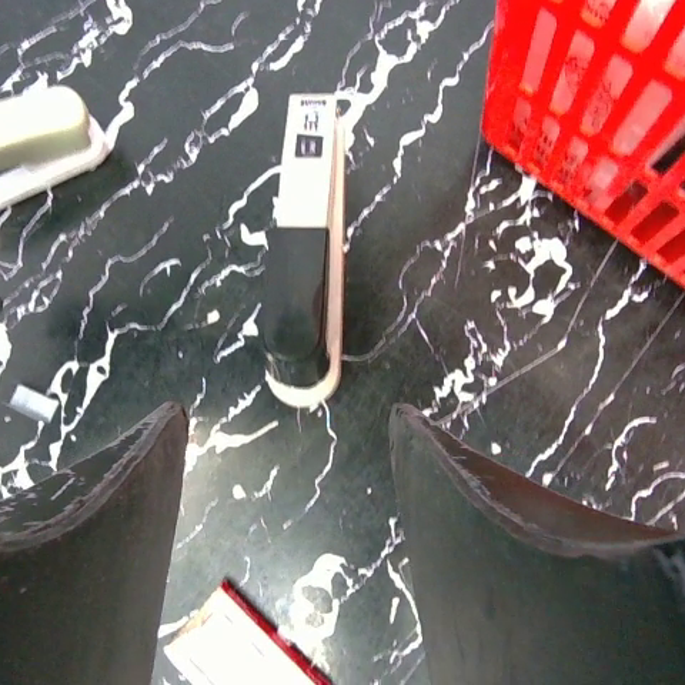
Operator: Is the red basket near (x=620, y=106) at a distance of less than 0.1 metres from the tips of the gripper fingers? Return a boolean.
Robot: false
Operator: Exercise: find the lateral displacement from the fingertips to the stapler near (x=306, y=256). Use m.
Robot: Estimate: 0.006 metres to the right.
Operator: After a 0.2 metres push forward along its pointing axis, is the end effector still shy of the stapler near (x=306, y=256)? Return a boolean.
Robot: false
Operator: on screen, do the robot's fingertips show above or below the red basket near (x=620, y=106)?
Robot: The robot's fingertips appear below the red basket near (x=620, y=106) in the frame.
